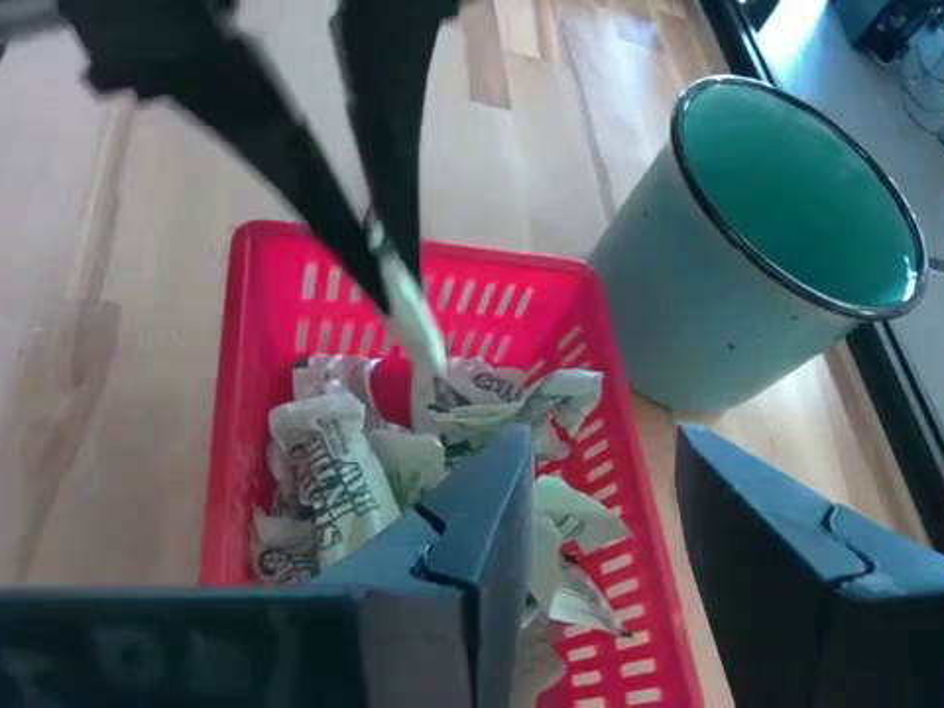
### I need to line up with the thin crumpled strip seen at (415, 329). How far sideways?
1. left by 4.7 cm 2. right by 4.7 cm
1.

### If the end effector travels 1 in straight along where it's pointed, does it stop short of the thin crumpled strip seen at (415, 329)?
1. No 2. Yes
2.

